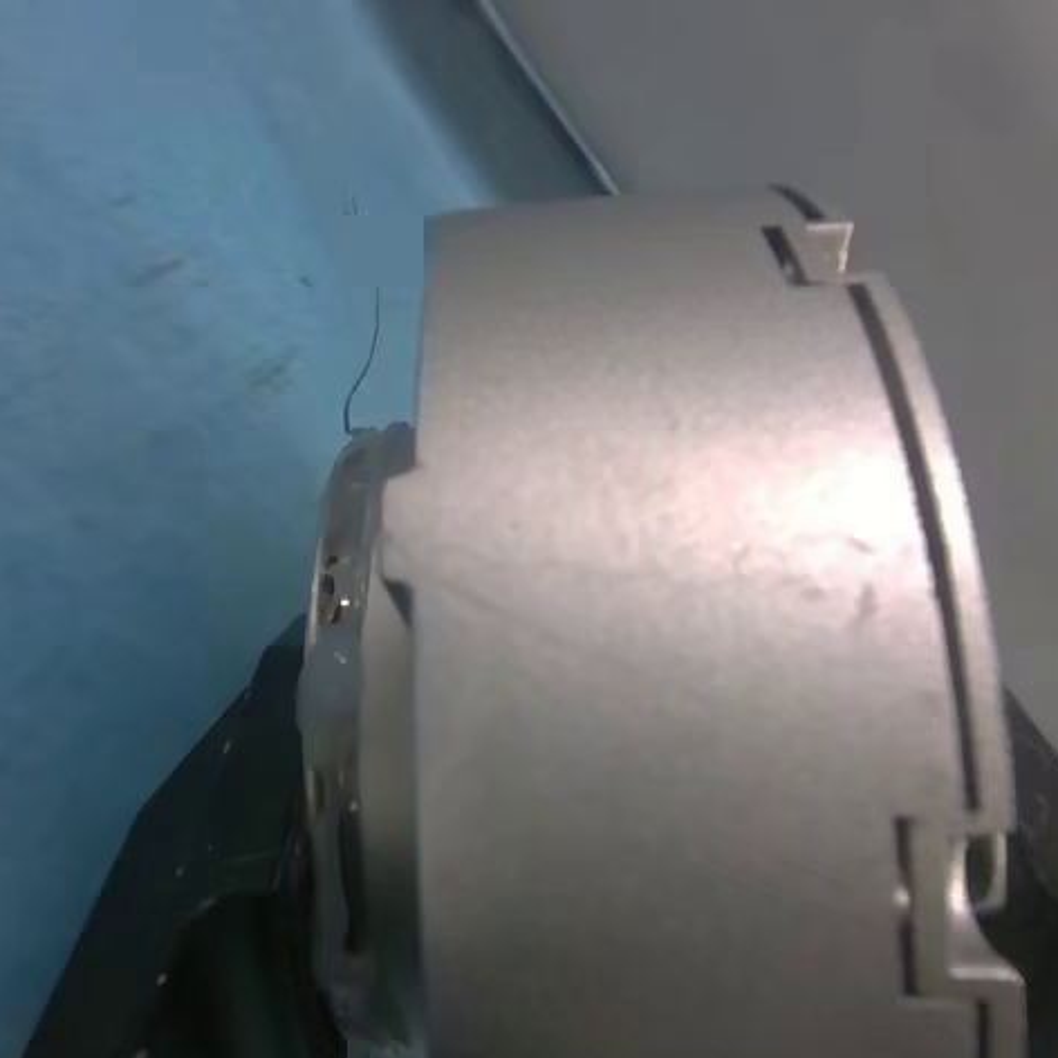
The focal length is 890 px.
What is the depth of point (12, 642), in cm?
9.7
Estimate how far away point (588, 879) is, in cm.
5.7
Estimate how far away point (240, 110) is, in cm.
22.0
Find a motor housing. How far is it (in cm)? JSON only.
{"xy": [675, 648], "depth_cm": 5.7}
